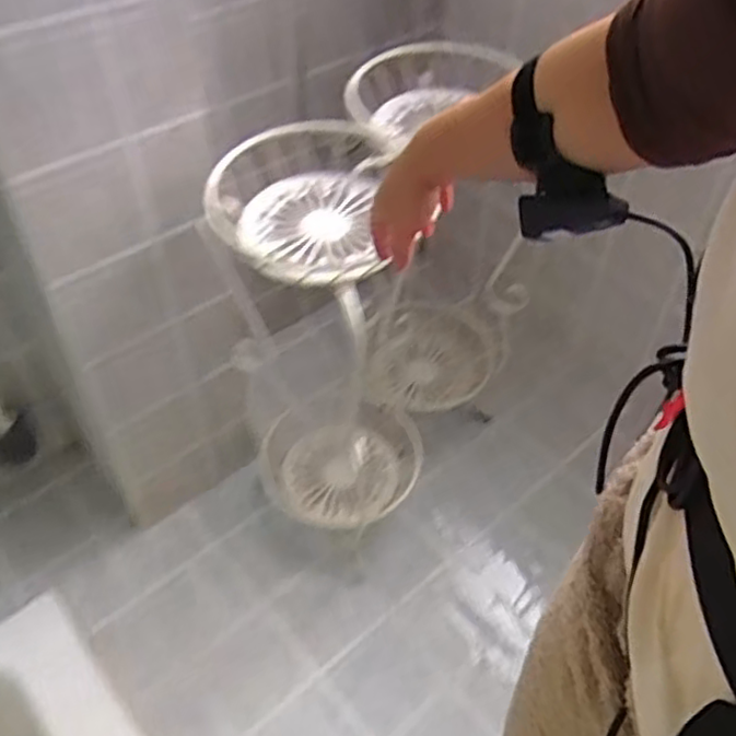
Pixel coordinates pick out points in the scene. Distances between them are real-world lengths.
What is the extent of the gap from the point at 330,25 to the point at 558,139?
1.025 meters

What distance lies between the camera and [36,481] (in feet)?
4.552

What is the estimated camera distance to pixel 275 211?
3.139ft

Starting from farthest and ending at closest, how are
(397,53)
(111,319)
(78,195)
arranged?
(397,53)
(111,319)
(78,195)

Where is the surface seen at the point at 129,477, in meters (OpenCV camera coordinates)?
(-0.411, 0.188, 1.292)

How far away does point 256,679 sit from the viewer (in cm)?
119.9

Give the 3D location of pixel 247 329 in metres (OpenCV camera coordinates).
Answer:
(-0.204, -0.065, 1.260)

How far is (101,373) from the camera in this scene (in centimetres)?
110.5

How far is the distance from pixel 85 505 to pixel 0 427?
0.661 feet

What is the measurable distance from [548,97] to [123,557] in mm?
1141

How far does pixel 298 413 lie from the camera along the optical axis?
1420mm

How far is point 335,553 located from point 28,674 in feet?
1.727

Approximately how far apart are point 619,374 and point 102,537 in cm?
109.2

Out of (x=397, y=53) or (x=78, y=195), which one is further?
(x=397, y=53)

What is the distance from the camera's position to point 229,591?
1.306m

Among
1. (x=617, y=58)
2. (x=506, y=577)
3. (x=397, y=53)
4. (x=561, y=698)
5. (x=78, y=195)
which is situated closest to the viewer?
(x=617, y=58)

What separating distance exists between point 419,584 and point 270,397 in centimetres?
54.1

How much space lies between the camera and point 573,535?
1362mm

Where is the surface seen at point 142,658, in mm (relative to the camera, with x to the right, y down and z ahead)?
(-364, 470, 1214)

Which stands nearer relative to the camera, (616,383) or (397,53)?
(397,53)

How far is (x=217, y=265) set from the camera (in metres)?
1.121

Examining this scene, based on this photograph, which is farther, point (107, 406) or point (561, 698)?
point (107, 406)

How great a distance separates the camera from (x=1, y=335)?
1184 millimetres
